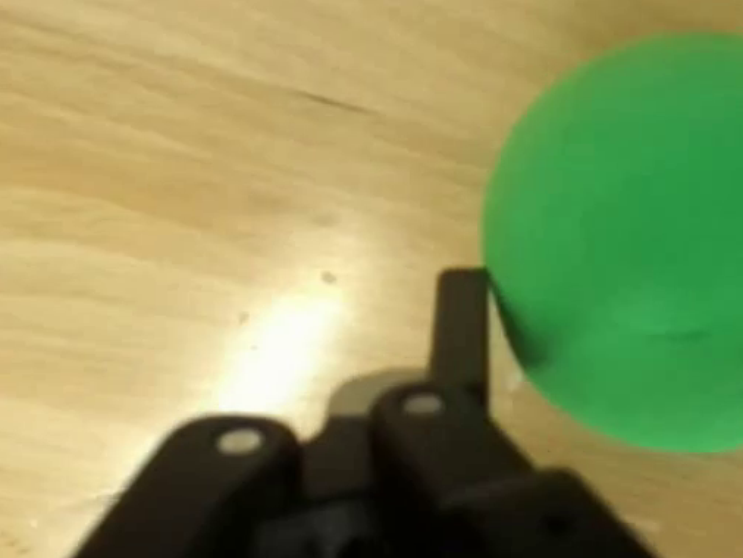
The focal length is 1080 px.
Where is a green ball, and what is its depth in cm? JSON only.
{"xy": [696, 216], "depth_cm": 13.8}
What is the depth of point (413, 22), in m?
0.179
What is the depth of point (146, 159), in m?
0.195
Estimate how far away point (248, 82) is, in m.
0.186
